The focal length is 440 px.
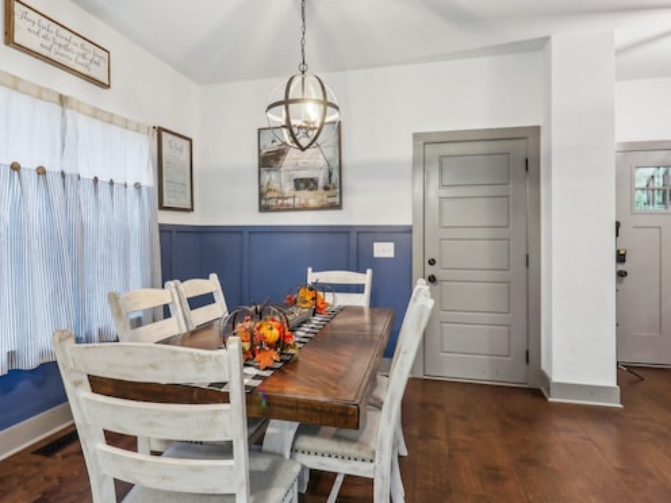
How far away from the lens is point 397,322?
3.79 metres

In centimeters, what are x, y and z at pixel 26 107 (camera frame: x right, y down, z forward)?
(-172, -80, 229)

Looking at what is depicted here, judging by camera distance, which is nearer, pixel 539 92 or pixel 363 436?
pixel 363 436

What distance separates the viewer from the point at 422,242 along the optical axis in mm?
3778

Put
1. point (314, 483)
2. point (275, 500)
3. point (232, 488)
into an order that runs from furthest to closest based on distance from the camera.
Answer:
point (314, 483)
point (275, 500)
point (232, 488)

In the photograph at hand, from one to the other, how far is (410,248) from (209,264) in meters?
1.88

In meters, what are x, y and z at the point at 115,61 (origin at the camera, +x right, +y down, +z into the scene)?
(-1.57, -1.35, 2.99)

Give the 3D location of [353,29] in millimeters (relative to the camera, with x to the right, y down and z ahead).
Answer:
(119, -1556, 3093)

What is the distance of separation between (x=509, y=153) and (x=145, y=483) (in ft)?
11.4

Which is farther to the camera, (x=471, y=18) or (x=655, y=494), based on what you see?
(x=471, y=18)

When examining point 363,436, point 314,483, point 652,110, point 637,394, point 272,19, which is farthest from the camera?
point 652,110

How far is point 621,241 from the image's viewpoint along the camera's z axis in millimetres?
4326

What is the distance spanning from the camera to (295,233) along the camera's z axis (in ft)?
13.0

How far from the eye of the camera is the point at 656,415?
313 cm

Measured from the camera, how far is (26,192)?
88.9 inches

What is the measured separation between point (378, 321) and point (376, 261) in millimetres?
1566

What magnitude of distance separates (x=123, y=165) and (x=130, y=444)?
1854 mm

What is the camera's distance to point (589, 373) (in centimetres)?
333

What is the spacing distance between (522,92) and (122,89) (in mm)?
3086

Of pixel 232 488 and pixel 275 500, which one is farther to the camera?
pixel 275 500

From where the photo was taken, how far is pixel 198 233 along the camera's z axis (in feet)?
13.5

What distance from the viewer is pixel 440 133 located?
3.73 m

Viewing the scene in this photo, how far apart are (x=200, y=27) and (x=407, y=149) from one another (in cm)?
188
